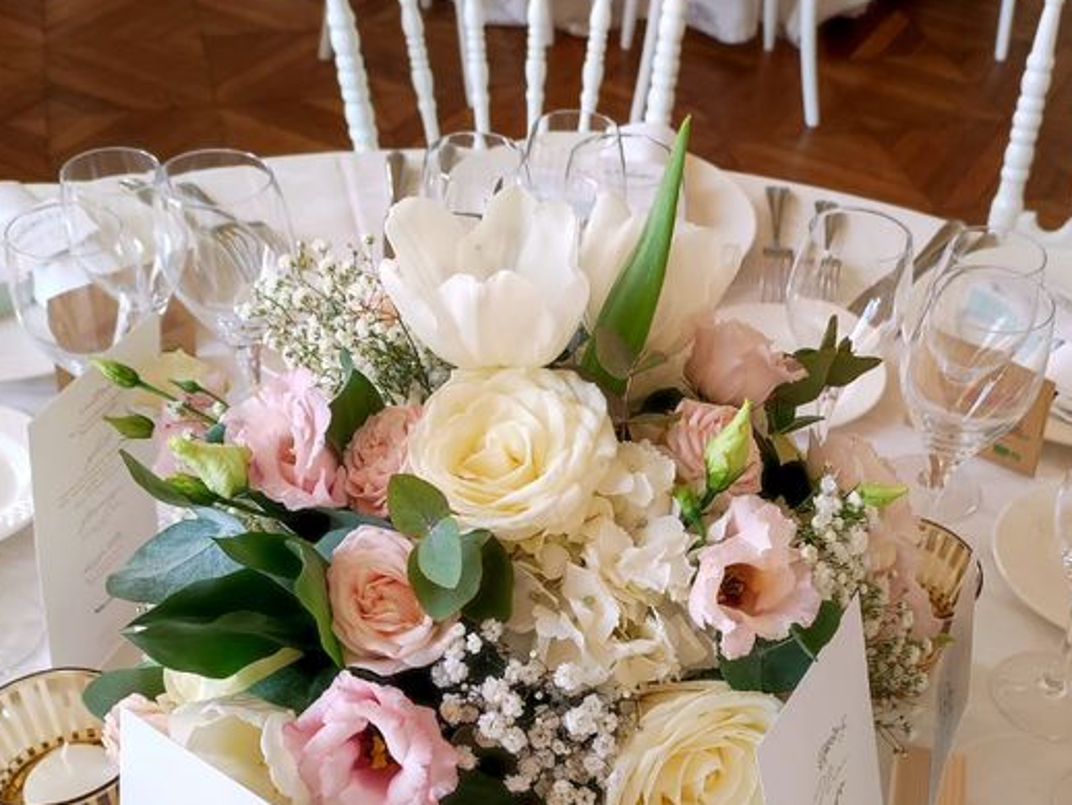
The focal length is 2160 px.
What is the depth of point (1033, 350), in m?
1.275
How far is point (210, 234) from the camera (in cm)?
133.7
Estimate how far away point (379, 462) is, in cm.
97.7
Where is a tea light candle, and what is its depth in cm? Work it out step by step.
Location: (69, 774)
Edges: (25, 791), (110, 758)
Size in the image = √((110 − 25)² + (791 − 758)²) = 91 px
Actual size ≈ 4.6 cm
Distance = focal length × actual size / size in the image = 2160 × 4.6 / 91 = 109.2 cm
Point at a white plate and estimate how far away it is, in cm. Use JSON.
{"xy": [1054, 590], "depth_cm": 130.8}
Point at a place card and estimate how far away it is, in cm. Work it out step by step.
Location: (87, 508)
Edges: (75, 665), (129, 334)
Size in the image = √((129 − 75)² + (665 − 334)²) = 335 px
Actual size ≈ 17.6 cm
Distance = focal length × actual size / size in the image = 2160 × 17.6 / 335 = 113.5 cm
